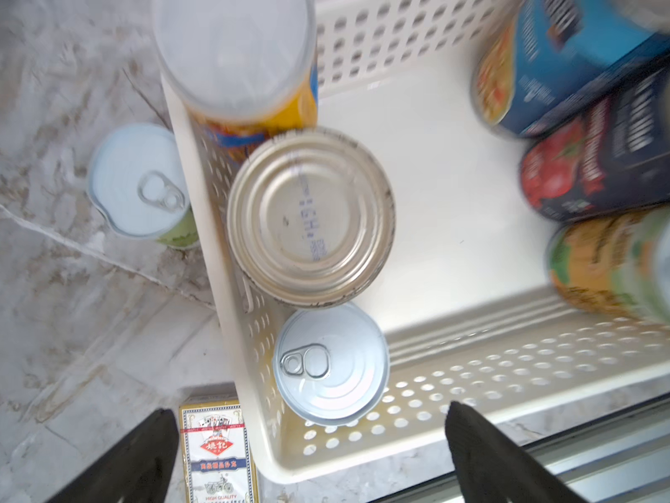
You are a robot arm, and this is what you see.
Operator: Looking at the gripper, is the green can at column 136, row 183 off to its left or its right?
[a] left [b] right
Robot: [a] left
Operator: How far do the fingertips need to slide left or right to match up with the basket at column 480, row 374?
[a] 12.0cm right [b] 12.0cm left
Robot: [a] 12.0cm right
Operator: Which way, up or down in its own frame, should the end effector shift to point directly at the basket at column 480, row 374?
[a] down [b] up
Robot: [a] down
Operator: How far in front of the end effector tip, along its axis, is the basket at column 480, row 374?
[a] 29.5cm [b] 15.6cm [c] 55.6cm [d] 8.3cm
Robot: [d] 8.3cm
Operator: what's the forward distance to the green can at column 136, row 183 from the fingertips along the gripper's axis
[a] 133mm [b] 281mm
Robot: [a] 133mm
